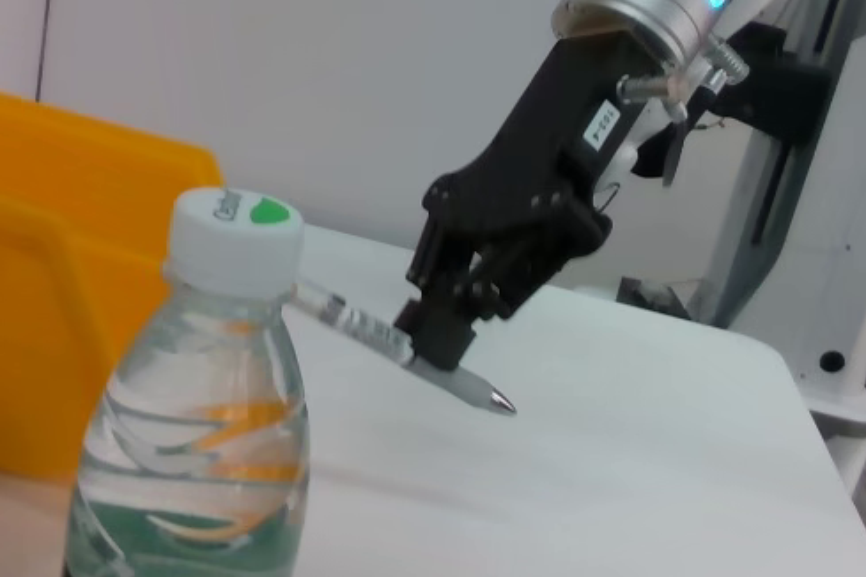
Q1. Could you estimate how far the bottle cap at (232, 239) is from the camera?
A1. 24.0 centimeters

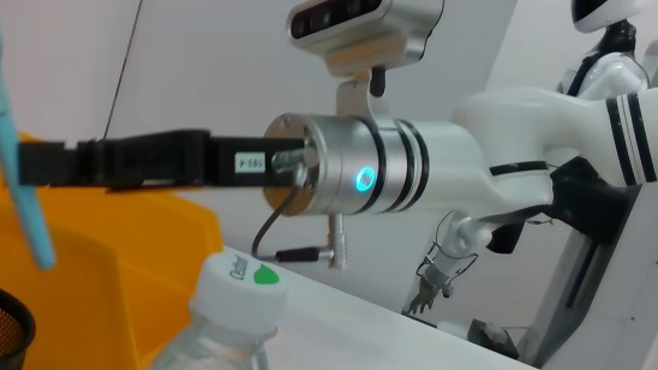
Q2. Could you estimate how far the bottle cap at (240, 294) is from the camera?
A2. 24.3 centimeters

